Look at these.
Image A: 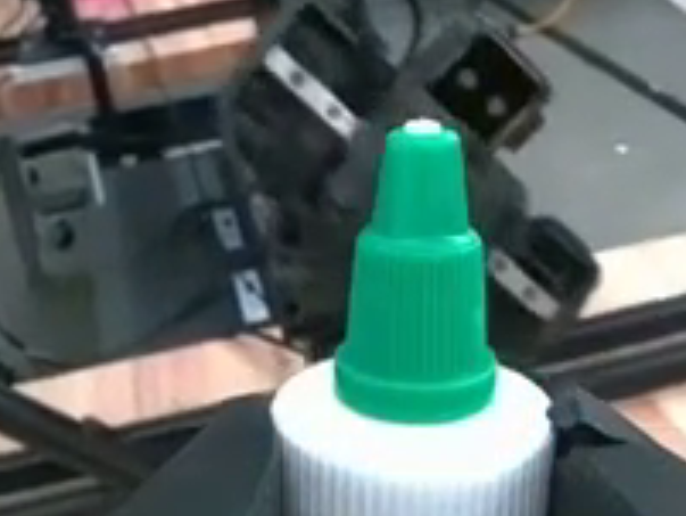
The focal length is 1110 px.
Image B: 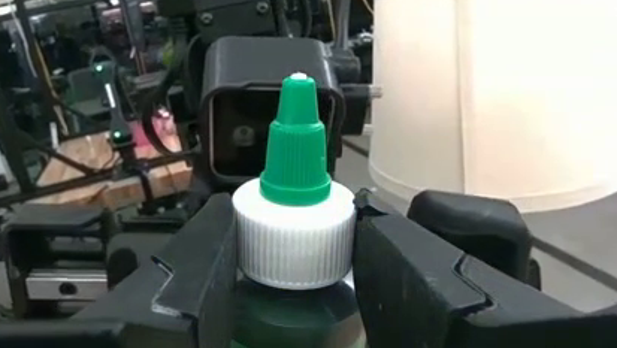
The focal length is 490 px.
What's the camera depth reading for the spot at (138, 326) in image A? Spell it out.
Two hundred twenty centimetres
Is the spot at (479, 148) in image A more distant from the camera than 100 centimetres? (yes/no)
No
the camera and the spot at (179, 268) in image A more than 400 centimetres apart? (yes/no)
No
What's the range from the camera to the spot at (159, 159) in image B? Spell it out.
One hundred sixty-six centimetres
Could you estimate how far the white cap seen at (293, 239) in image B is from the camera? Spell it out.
Nine centimetres
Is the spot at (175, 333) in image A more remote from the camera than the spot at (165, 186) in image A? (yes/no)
No
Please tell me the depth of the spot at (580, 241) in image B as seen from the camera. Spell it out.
Two hundred thirty-nine centimetres
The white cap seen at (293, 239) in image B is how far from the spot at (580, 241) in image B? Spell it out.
Two hundred sixty-two centimetres
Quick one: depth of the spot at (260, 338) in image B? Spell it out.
Ten centimetres
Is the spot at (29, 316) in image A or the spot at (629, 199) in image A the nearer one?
The spot at (29, 316) in image A
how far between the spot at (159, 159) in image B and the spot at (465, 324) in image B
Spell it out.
One hundred sixty-nine centimetres
